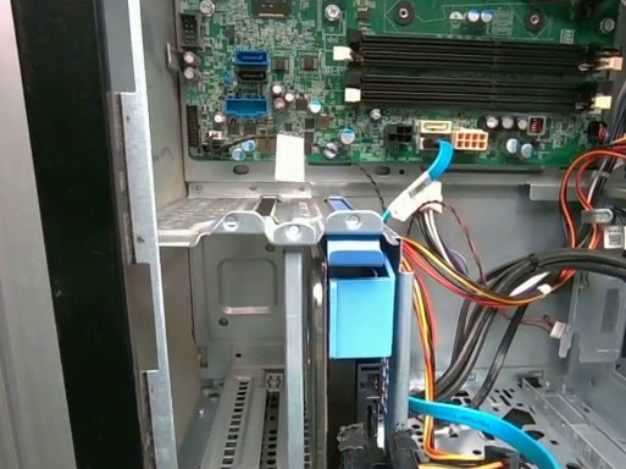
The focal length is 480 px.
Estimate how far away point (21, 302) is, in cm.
29.8
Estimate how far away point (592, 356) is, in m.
0.28
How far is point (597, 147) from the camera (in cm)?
27.0
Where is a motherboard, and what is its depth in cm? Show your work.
Pixel: (370, 65)
Endpoints: (182, 70), (614, 70)
Span in the image = 614 - 182 = 432 px
Real span ≈ 23.7 cm
Distance = focal length · real span / span in the image = 480 · 23.7 / 432 = 26.3 cm
